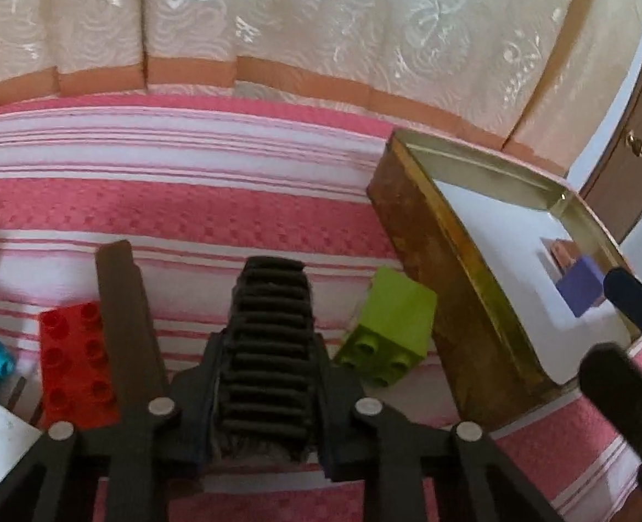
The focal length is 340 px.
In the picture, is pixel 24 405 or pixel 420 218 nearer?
pixel 24 405

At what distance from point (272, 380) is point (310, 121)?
0.937 feet

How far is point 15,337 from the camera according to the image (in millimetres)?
98

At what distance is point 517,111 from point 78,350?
0.574 metres

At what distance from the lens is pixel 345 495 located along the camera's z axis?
0.108 m

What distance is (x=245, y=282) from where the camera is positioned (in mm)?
108

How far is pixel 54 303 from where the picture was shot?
11.7cm

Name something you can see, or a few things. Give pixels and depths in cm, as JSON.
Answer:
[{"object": "green brick", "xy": [390, 325], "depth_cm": 13.1}, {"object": "black ribbed block", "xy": [268, 349], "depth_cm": 9.2}]

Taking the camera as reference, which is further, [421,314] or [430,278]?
[430,278]

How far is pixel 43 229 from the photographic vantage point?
5.46 inches

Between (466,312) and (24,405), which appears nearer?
(24,405)

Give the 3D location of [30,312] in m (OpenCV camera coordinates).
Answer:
(-0.130, 0.024, 0.109)

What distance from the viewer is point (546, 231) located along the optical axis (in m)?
0.313

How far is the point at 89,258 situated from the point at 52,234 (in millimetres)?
32

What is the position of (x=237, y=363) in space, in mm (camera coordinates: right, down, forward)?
(-22, 28, 87)

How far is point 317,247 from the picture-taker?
0.638 feet

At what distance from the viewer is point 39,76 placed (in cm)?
21.0
